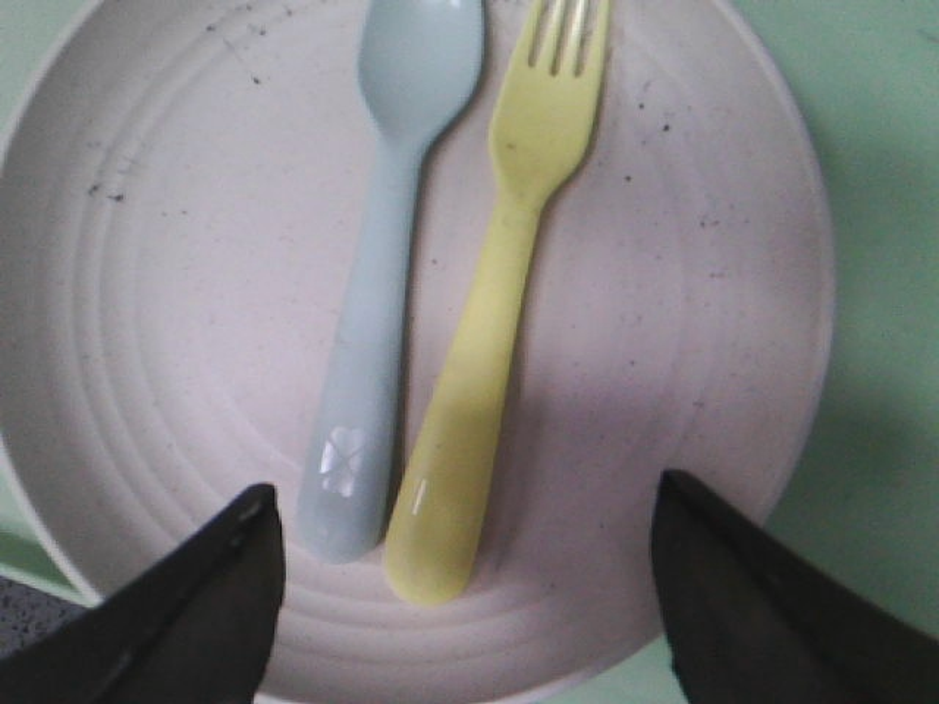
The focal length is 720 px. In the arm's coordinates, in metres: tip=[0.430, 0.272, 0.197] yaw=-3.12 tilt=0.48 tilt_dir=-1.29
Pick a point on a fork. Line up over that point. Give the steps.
Fork: pixel (546, 109)
Spot straight below the gripper: (516, 488)
Offset right in the image ≈ 0.011 m
Offset up in the image ≈ 0.095 m
Image right, in the arm's axes = (cos(yaw), sin(yaw)) = (cos(-3.12), sin(-3.12)) = (-1.000, -0.022)
Image up, in the arm's axes = (-sin(yaw), cos(yaw)) = (0.022, -1.000)
Move = offset right * image right + offset up * image up = 0.011 * (-1.000, -0.022) + 0.095 * (0.022, -1.000) = (-0.009, -0.095) m
Goal = tip + move = (0.430, 0.272) + (-0.009, -0.095) = (0.421, 0.177) m
Distance to move = sqrt((-0.009)^2 + (-0.095)^2) = 0.095 m
Lined up before moving (within 0.02 m)? 0.095 >= 0.02, so no
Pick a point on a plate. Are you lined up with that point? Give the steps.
Plate: pixel (187, 165)
Spot straight below the gripper: (516, 488)
Offset right in the image ≈ -0.084 m
Offset up in the image ≈ 0.086 m
Image right, in the arm's axes = (cos(yaw), sin(yaw)) = (cos(-3.12), sin(-3.12)) = (-1.000, -0.022)
Image up, in the arm's axes = (-sin(yaw), cos(yaw)) = (0.022, -1.000)
Move = offset right * image right + offset up * image up = -0.084 * (-1.000, -0.022) + 0.086 * (0.022, -1.000) = (0.086, -0.084) m
Goal = tip + move = (0.430, 0.272) + (0.086, -0.084) = (0.516, 0.188) m
Distance to move = sqrt(0.086^2 + (-0.084)^2) = 0.120 m
Lined up (within 0.02 m)? 0.120 >= 0.02, so no
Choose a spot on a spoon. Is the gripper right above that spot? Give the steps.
Spoon: pixel (421, 44)
Spot straight below the gripper: (516, 488)
Offset right in the image ≈ -0.020 m
Offset up in the image ≈ 0.111 m
Image right, in the arm's axes = (cos(yaw), sin(yaw)) = (cos(-3.12), sin(-3.12)) = (-1.000, -0.022)
Image up, in the arm's axes = (-sin(yaw), cos(yaw)) = (0.022, -1.000)
Move = offset right * image right + offset up * image up = -0.020 * (-1.000, -0.022) + 0.111 * (0.022, -1.000) = (0.022, -0.111) m
Goal = tip + move = (0.430, 0.272) + (0.022, -0.111) = (0.452, 0.161) m
Distance to move = sqrt(0.022^2 + (-0.111)^2) = 0.113 m
Lined up (within 0.02 m)? 0.113 >= 0.02, so no
